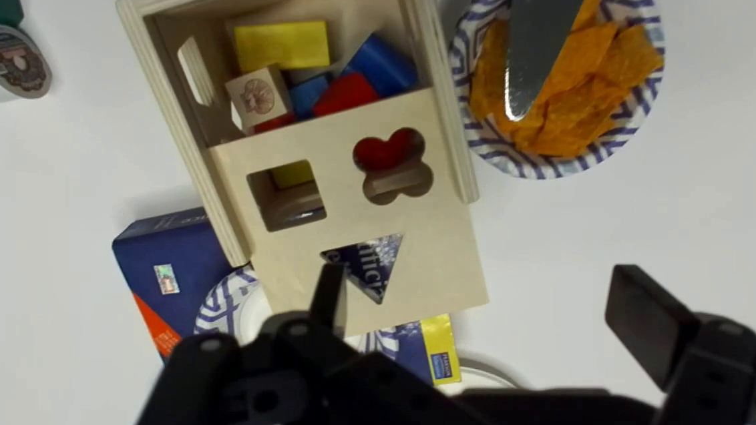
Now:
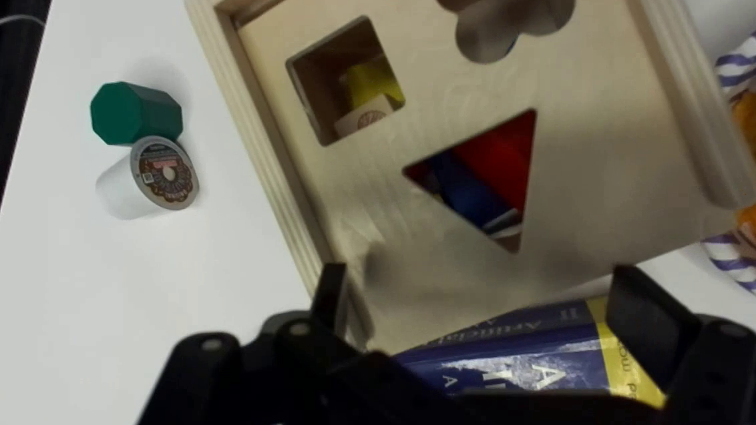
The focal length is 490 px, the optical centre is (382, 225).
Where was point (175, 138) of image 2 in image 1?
[17, 25]
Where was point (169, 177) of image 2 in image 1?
[21, 66]
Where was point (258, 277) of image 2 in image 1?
[125, 158]
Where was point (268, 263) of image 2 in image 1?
[133, 145]
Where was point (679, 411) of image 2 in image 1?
on the gripper
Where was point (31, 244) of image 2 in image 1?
out of view
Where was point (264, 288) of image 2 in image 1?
[132, 167]
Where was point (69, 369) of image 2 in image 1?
out of view
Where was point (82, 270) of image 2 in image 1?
out of view
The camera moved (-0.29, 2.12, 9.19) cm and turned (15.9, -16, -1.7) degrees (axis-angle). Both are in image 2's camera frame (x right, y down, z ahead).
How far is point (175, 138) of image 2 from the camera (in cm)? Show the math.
Match in image 1: (17, 25)
Lens distortion: small
Corrected for the turn = (17, 25) rotated by (-15.9, 16, 1.7) degrees = (216, 181)
Disparity in y = 181 - 138 = 43 px
Pixels from centre = 181 - 225 = -44 px
Depth = (focal length × move down - pixels from centre × move ahead) / disparity = (490 × 2.12 - (-44) × 9.19) / 43 = (1038.8 - (-404.36)) / 43 = 1443.16 / 43 = 33.6 cm
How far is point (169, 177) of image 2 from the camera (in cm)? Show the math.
Match in image 1: (21, 66)
Lens distortion: small
Corrected for the turn = (21, 66) rotated by (-15.9, 16, 1.7) degrees = (213, 213)
Disparity in x = 213 - 169 = 44 px
Pixels from centre = 213 - 382 = -169 px
Depth = (focal length × move right - pixels from centre × move ahead) / disparity = (490 × (-0.29) - (-169) × 9.19) / 44 = (-142.1 - (-1553.11)) / 44 = 1411.01 / 44 = 32.1 cm
